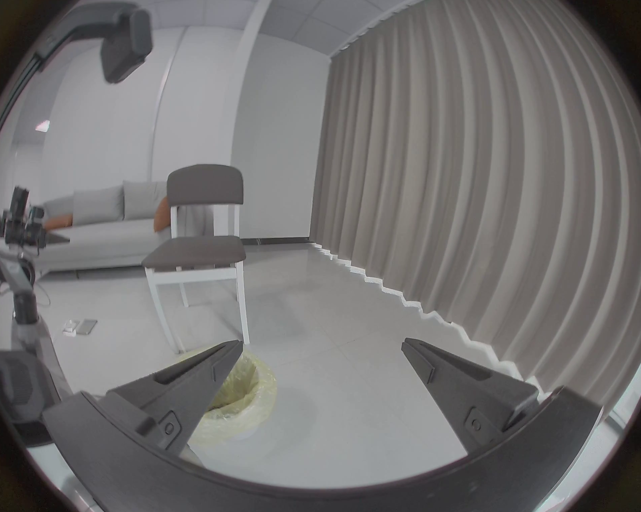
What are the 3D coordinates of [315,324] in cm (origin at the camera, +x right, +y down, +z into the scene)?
(-2.4, 33.5, 81.6)

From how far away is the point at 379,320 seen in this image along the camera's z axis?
81.7cm

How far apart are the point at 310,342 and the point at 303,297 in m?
0.344

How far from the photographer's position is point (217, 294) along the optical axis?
1048 mm

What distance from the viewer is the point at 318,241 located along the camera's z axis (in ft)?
6.130

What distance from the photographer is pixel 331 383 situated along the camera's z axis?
53.8 centimetres

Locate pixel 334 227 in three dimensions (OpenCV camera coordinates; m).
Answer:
(0.132, -0.278, 1.639)

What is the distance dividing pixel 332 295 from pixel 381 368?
53.0 cm

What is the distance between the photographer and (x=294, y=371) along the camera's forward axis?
0.583 m

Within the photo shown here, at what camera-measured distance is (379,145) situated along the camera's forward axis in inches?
41.98

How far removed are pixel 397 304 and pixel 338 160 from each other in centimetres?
124.5

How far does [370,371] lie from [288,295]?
0.649 m

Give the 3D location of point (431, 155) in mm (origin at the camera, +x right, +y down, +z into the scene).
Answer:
(650, -592, 829)

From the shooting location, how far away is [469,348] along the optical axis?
57.2 cm

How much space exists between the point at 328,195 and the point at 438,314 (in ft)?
4.341

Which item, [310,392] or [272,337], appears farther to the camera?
[272,337]

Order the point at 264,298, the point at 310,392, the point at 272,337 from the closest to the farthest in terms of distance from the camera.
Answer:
the point at 310,392
the point at 272,337
the point at 264,298

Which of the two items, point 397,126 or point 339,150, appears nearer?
point 397,126

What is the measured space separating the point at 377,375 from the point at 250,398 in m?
0.465

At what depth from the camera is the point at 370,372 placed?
0.566 m

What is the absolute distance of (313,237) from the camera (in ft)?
6.269

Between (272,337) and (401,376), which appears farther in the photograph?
(272,337)

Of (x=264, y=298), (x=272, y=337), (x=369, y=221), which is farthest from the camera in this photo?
(x=369, y=221)
